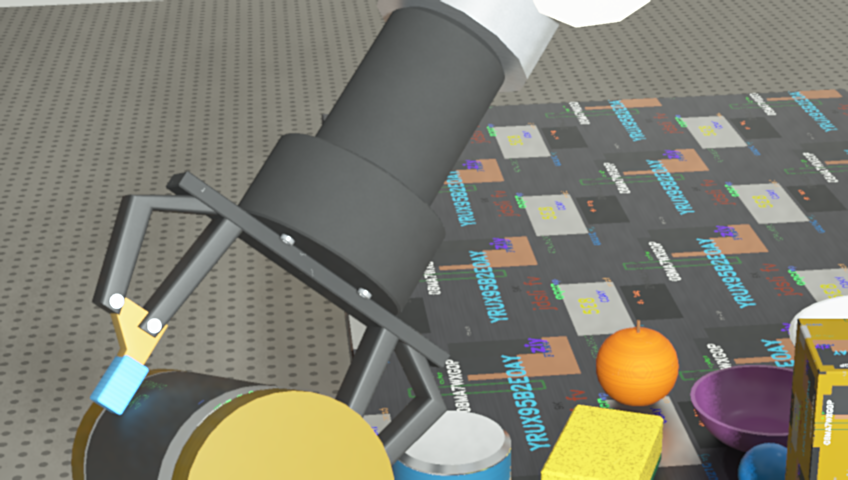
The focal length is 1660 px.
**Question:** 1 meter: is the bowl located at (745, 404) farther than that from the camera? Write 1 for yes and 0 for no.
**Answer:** 1

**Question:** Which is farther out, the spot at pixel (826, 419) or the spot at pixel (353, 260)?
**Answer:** spot at pixel (826, 419)

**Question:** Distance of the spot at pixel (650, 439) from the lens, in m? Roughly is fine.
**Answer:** 1.2

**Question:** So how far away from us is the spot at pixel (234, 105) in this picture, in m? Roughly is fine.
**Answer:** 4.3

